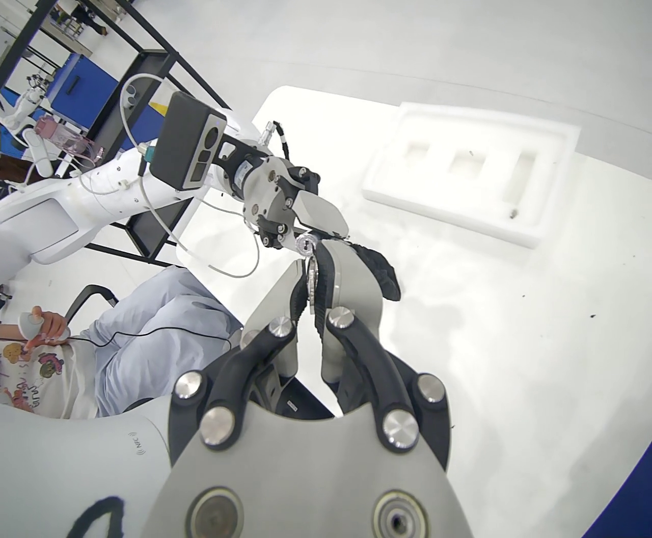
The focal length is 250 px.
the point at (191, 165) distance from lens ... 18.5 centimeters
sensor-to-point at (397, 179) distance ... 45.5 centimeters
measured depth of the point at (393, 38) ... 130.8 centimeters
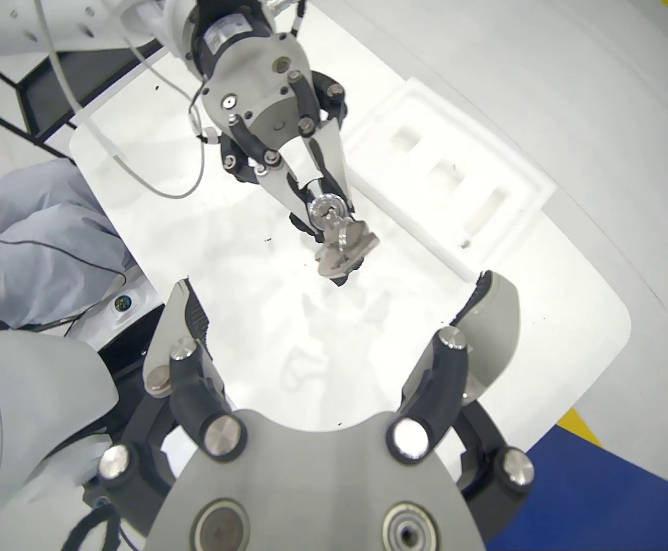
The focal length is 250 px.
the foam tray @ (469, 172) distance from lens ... 40.1 centimeters
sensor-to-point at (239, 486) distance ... 5.0 centimeters
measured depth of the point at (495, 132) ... 105.5 centimeters
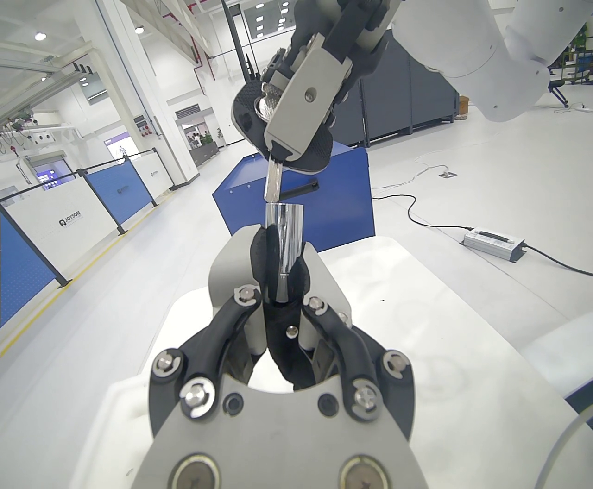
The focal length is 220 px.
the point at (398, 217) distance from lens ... 178.2 centimeters
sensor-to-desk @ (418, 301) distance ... 37.8 centimeters
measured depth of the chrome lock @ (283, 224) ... 11.5 centimeters
